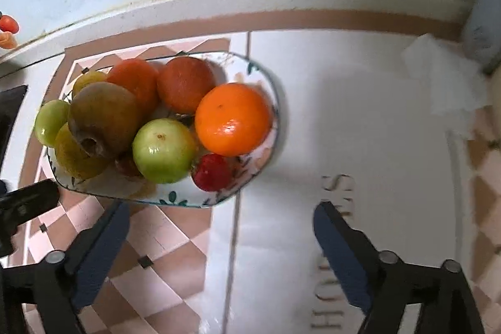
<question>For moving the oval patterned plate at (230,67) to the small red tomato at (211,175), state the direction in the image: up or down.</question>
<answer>down</answer>
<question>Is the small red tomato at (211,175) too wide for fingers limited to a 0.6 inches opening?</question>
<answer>Yep.</answer>
